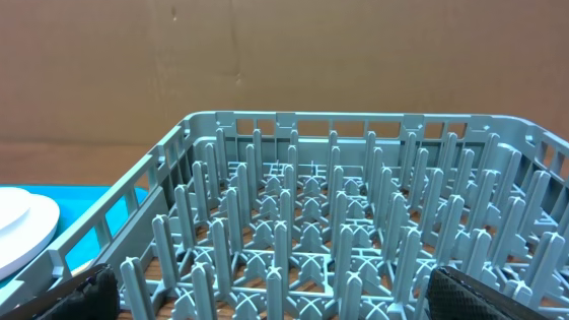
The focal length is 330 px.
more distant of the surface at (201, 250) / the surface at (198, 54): surface at (198, 54)
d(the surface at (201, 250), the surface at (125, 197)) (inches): 3.9
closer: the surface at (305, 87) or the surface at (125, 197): surface at (125, 197)
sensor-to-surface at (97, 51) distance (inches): 23.1
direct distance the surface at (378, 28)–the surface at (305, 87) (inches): 5.9
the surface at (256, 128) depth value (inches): 20.0
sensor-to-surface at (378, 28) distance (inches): 21.0
